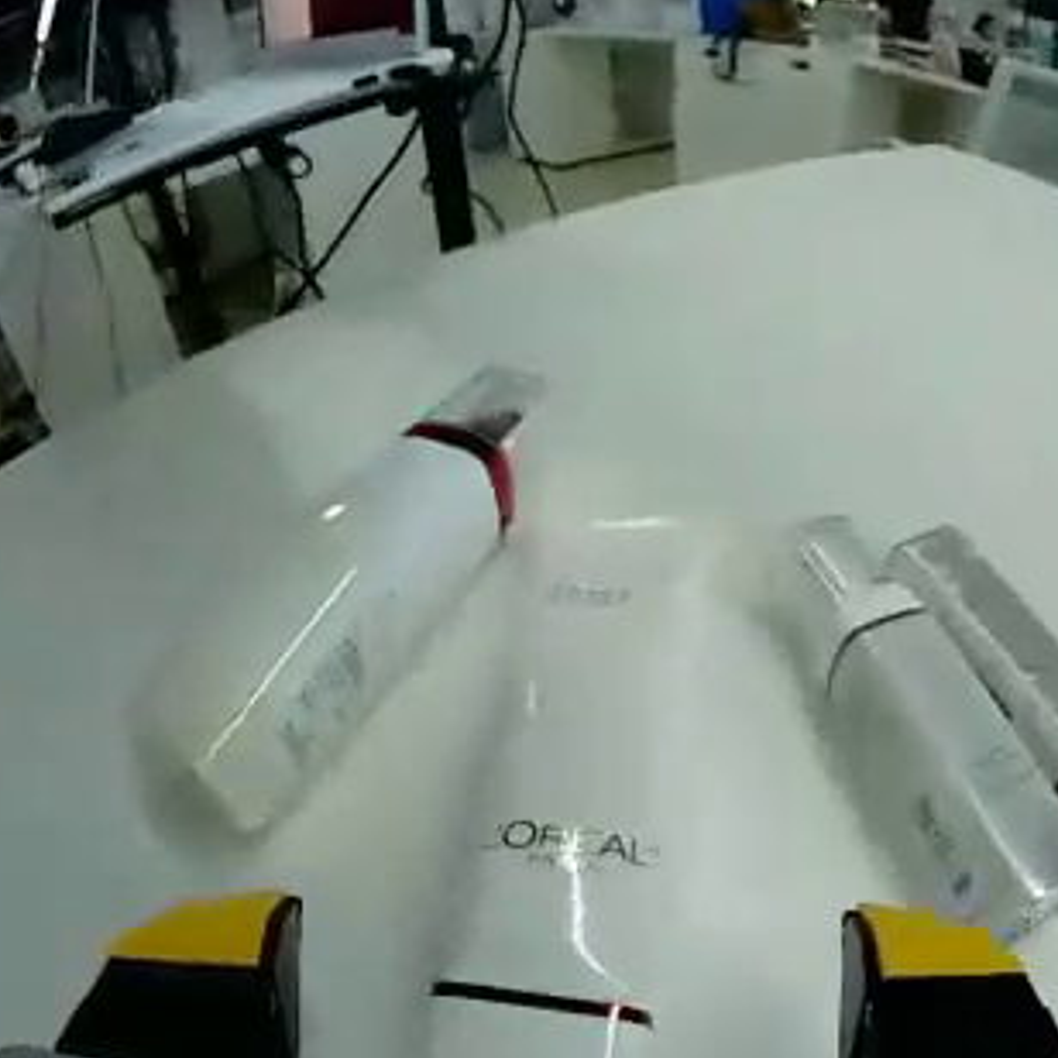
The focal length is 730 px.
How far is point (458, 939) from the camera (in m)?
0.123
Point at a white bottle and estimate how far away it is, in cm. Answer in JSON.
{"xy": [269, 688], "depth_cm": 16.0}
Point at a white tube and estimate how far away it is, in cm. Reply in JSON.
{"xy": [544, 991], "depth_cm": 11.3}
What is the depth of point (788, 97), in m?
2.032
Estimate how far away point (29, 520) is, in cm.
28.3
